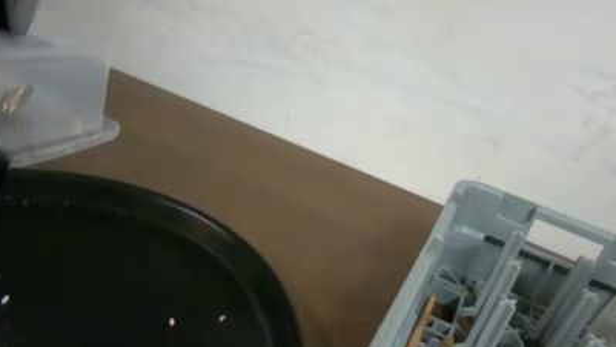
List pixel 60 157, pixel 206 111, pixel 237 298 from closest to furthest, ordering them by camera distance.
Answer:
pixel 237 298 → pixel 60 157 → pixel 206 111

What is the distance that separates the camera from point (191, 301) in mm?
358

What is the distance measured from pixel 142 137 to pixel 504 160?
429 mm

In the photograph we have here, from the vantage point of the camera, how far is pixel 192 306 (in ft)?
1.159

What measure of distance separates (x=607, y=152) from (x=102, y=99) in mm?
544

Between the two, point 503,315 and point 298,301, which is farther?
point 298,301

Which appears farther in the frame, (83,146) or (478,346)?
(83,146)

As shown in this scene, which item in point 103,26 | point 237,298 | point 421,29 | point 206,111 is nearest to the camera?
point 237,298

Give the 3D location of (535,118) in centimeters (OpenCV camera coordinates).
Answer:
(25.6, -6.1, 55.5)

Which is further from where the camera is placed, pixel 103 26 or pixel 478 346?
pixel 103 26

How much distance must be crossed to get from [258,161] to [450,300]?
0.295m

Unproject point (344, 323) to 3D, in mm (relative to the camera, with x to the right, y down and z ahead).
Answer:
(29, 117, 381)

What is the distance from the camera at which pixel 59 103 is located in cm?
48.3

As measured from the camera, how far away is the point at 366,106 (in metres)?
0.643

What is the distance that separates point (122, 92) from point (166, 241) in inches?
14.67

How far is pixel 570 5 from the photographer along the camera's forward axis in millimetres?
514

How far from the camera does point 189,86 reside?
0.757 meters

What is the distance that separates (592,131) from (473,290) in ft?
0.804

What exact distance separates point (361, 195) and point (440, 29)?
21.1 cm

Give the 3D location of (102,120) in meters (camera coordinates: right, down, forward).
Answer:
(-0.222, -0.056, 0.555)

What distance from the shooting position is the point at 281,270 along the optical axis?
425 millimetres

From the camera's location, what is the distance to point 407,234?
0.538 m

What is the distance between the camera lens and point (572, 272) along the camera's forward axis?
38.0 centimetres
